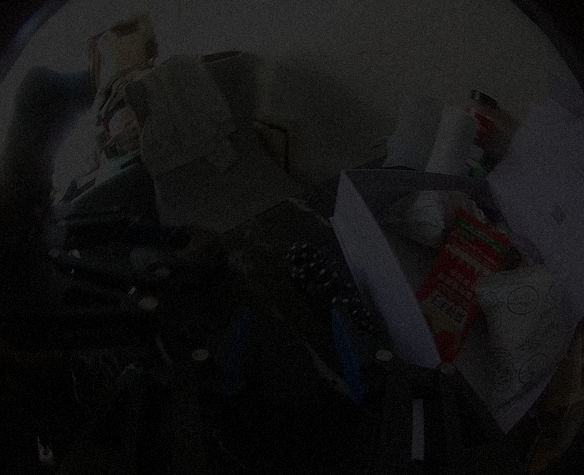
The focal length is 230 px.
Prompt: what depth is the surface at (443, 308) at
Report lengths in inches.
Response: 5.3

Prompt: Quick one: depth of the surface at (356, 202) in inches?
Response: 6.3

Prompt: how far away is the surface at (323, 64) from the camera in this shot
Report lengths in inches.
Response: 19.2

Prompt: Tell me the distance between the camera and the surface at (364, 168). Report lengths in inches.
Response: 12.0

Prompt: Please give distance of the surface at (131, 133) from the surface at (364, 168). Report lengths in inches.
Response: 72.5

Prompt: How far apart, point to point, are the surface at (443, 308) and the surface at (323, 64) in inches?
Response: 27.4

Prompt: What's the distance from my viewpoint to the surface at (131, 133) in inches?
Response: 48.9

